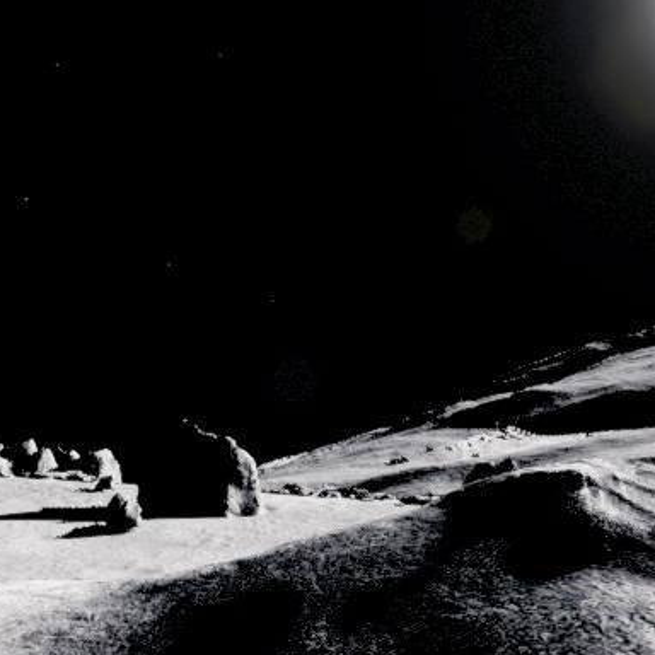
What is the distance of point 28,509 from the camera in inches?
609

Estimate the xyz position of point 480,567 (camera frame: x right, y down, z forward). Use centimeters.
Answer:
(113, 173, 394)

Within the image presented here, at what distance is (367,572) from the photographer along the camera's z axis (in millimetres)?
4395

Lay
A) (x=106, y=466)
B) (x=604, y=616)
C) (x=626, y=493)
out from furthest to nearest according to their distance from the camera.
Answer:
1. (x=106, y=466)
2. (x=626, y=493)
3. (x=604, y=616)

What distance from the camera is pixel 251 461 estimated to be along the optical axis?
16.8m

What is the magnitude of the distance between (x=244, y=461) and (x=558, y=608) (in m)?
14.0

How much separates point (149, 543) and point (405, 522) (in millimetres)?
8172

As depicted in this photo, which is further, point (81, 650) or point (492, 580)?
point (81, 650)

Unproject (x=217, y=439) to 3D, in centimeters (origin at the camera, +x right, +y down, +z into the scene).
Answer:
(-301, 322, 1660)

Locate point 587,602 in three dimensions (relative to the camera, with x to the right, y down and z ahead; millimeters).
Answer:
(1593, 1669, 3228)

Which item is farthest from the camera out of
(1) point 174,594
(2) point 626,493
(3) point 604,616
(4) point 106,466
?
(4) point 106,466

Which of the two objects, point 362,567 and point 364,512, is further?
point 364,512

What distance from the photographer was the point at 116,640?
15.5 feet

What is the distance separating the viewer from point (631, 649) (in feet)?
9.18

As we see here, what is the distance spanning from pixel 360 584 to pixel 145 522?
11229 millimetres

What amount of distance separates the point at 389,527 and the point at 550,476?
156 cm

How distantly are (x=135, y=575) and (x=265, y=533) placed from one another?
4.24m

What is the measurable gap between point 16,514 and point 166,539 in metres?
4.66

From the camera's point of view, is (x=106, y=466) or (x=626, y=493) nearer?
(x=626, y=493)

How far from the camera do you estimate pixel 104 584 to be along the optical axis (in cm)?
608

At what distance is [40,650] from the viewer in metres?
4.77

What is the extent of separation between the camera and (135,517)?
42.0 feet

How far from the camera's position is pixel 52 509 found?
1575cm
